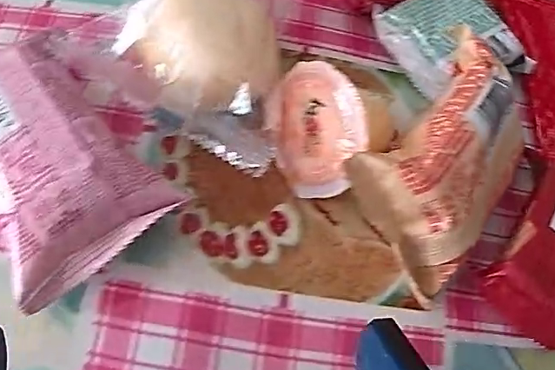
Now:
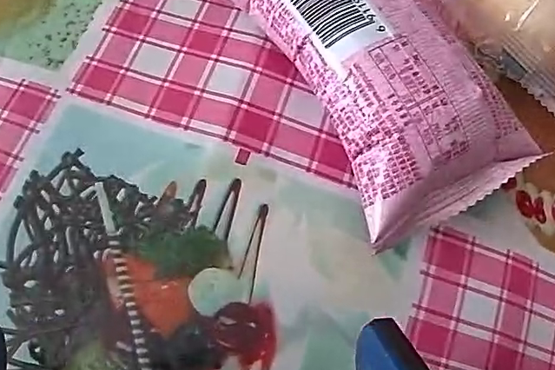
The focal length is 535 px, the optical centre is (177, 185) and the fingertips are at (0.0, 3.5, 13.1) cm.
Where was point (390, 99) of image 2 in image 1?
[10, 185]
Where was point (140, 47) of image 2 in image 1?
out of view
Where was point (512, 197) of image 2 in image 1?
[193, 240]
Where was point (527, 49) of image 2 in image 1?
[182, 99]
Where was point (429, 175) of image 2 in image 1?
[49, 244]
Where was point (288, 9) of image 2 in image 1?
out of view
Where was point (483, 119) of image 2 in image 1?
[95, 185]
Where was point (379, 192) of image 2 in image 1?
[17, 263]
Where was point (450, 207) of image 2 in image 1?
[88, 266]
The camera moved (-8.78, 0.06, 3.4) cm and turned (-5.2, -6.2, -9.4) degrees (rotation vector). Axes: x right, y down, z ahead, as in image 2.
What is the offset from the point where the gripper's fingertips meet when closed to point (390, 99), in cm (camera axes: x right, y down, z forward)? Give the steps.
In image 1: (10, 185)
Lens distortion: large, but it mostly cancels out here
Without the rotation = (10, 185) rotated by (5.2, 6.2, 9.4) degrees = (77, 115)
Shift in x = 77 - 390 = -313 px
Pixels from centre = 77 - 177 = -100 px
Depth = (focal length * move right - pixels from centre * move ahead) / shift = (535 * (-8.78) - (-100) * 3.4) / (-313) = (-4697.3 - (-340)) / (-313) = -4357.3 / (-313) = 13.9 cm
Right of the camera: about 5.9 cm
Down from the camera: about -2.4 cm
Offset = (right, down, depth) - fingertips = (5.9, -2.4, 13.9) - (0.0, 3.5, 13.1) = (5.9, -5.9, 0.8) cm
Between the fingers? no
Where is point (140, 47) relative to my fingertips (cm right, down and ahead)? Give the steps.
In image 1: out of view, so can't triangulate
Estimated depth: about 18.1 cm
Right of the camera = (x - centre x) * depth / focal length = (140 - 177) * 18.1 / 535 = -1.3 cm
Down from the camera = (y - centre y) * depth / focal length = (47 - 185) * 18.1 / 535 = -4.7 cm
Offset = (right, down, depth) - fingertips = (-1.3, -4.7, 18.1) - (0.0, 3.5, 13.1) = (-1.3, -8.2, 5.0) cm
Between the fingers? no
